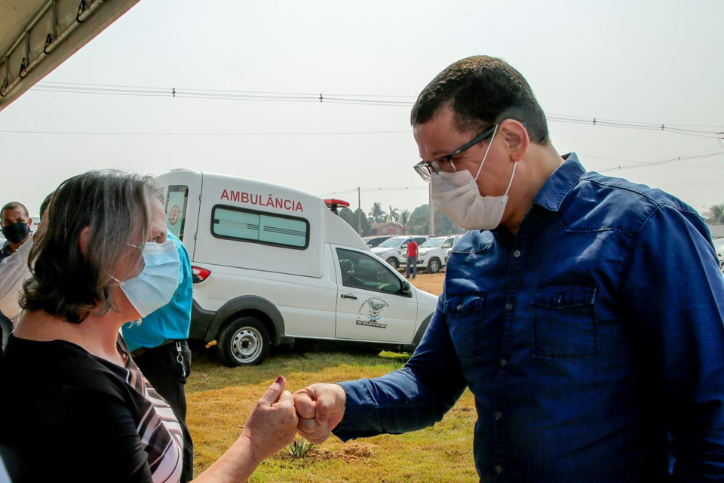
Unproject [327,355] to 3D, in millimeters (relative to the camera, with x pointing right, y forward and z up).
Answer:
(-539, 8594, -1783)

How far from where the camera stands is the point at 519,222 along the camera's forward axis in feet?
5.89

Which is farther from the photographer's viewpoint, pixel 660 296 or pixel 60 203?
pixel 60 203

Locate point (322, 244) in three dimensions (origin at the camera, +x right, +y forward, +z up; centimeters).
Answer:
(-60, 824, -4)

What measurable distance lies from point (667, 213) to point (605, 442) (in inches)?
24.2

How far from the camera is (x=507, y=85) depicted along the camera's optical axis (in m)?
1.69

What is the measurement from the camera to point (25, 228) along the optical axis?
18.9ft

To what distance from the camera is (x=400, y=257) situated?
24.0m

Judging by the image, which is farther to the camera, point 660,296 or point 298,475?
point 298,475

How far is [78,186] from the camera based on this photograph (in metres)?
1.68

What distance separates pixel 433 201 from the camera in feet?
6.40

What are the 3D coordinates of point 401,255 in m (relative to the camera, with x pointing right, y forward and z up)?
(1.74, 24.03, -0.61)

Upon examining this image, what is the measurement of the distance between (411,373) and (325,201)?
6661 millimetres

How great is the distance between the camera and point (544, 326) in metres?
1.53

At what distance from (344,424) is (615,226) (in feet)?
3.77

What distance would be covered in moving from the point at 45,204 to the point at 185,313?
4.05 ft

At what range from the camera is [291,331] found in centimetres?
789

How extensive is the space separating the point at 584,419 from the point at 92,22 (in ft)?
22.5

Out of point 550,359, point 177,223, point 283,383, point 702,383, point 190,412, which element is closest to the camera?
point 702,383

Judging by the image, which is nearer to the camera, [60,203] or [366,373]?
[60,203]

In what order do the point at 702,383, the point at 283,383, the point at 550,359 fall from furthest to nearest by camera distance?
the point at 283,383 → the point at 550,359 → the point at 702,383

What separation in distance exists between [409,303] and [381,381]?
6755 mm

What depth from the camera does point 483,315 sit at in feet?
5.69
